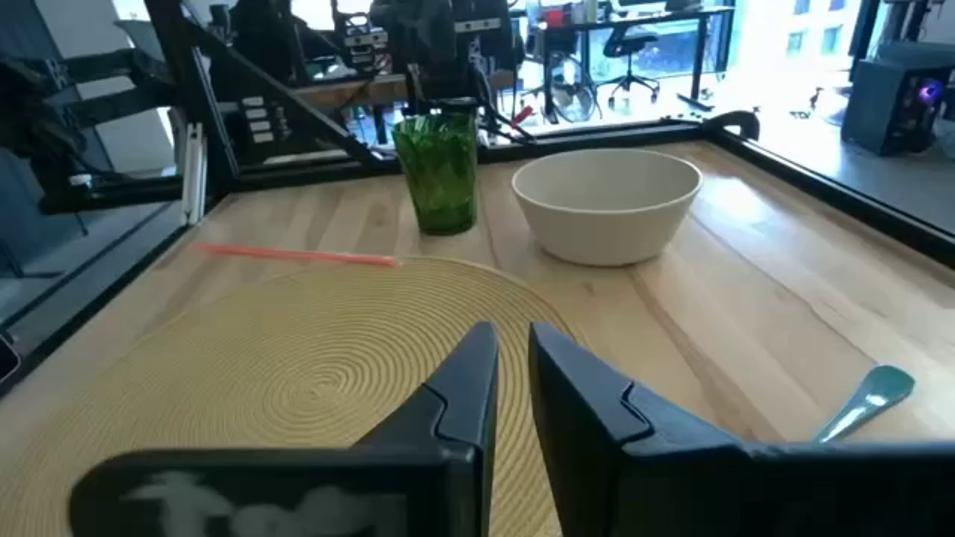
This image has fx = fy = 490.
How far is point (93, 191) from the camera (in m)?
0.727
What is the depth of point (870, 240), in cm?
42.1
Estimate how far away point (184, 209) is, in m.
0.636
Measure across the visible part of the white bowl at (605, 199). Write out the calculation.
Actual span ~ 13.5 cm
Edges: (521, 207), (688, 207)
Apparent span = 688 - 521 = 167 px
